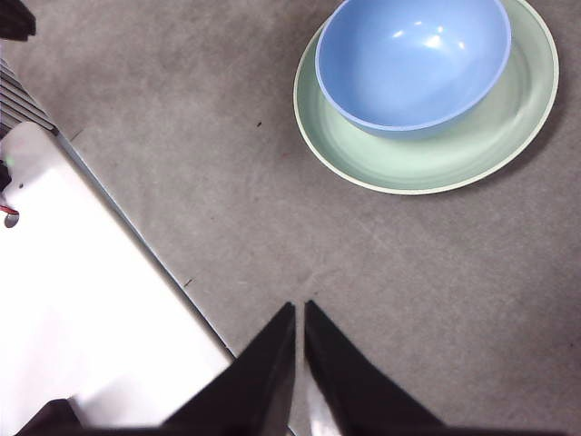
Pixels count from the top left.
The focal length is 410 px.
Query: How far into the scene is the similar white panel at (x=82, y=300), counting from the camera (centimeters)? Write numbers in words.
Result: Thirty-seven centimetres.
Query: the depth at point (x=564, y=316) (centimeters)? Write numbers in words.
Result: Twenty-seven centimetres.
Query: i need the depth for point (x=95, y=337)
(in centimeters) Write numbers in words.
Result: Thirty-six centimetres.
Query: Say how much deeper point (x=84, y=113) sits than point (x=299, y=357). (in centimeters) Write numbers in words.
Result: Fourteen centimetres.
Query: Check whether the distance from the camera to point (x=316, y=102) is below 30 centimetres. True or false?
Result: False.
